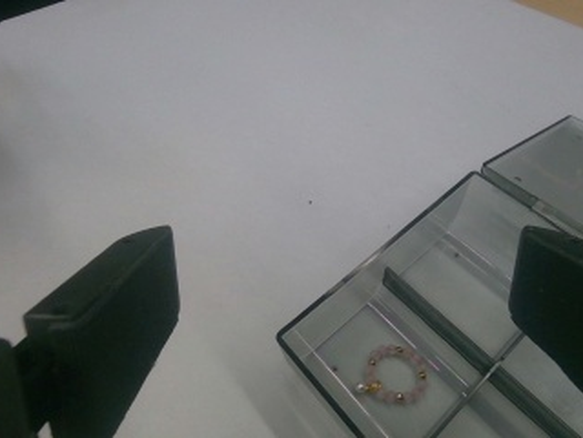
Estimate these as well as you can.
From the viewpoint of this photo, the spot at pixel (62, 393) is 5.9 centimeters away.
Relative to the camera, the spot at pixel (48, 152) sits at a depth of 28.7 centimeters.
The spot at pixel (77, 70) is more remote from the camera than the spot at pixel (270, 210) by 10.4 centimeters.
